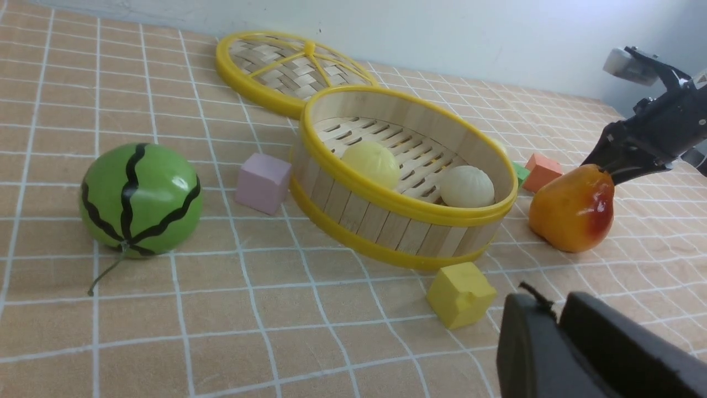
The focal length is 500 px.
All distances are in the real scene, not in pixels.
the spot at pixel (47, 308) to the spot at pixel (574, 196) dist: 440 millimetres
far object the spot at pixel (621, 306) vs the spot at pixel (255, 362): The spot at pixel (621, 306)
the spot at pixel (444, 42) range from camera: 826 millimetres
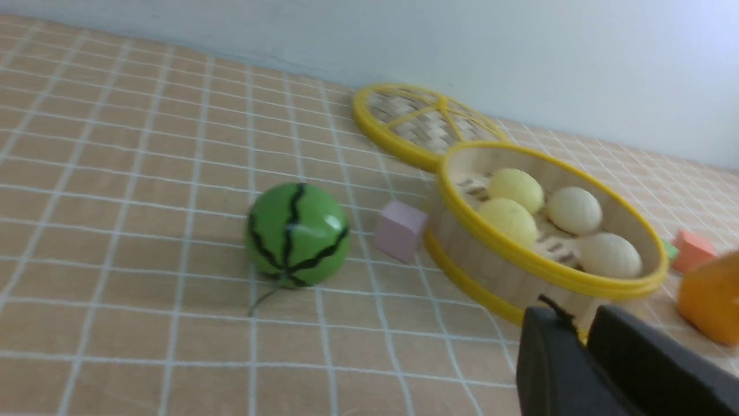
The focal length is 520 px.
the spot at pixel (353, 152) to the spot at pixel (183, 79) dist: 214 millimetres
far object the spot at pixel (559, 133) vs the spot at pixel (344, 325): The spot at pixel (559, 133)
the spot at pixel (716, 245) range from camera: 702 millimetres
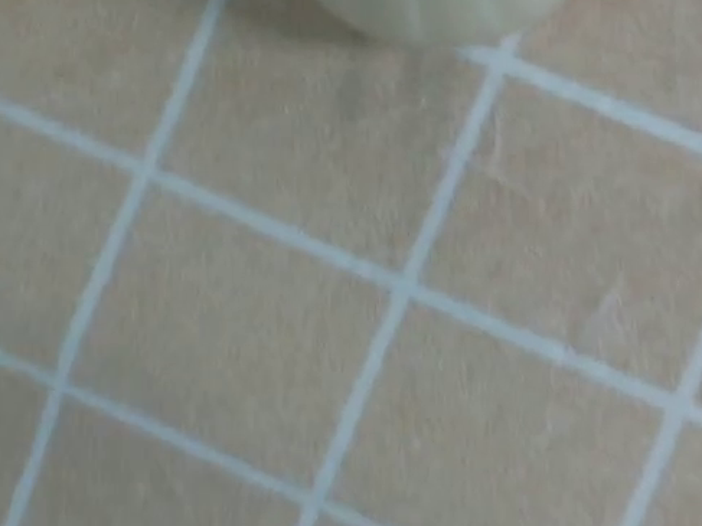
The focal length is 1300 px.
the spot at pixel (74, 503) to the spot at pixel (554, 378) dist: 92 millimetres
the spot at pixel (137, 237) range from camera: 238 millimetres
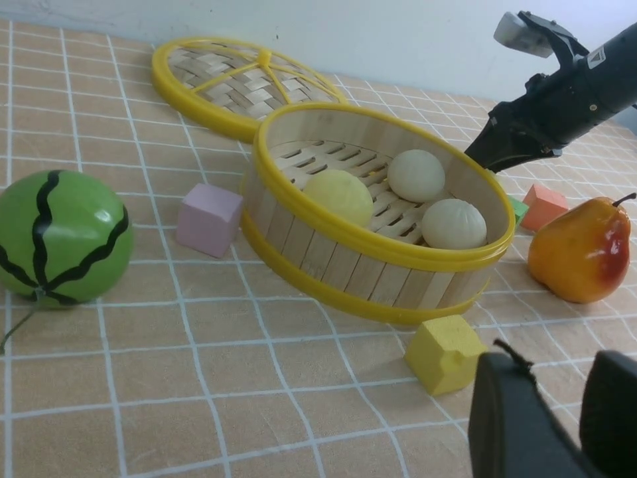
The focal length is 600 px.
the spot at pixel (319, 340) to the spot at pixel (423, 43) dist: 560 millimetres
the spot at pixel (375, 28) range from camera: 777 millimetres
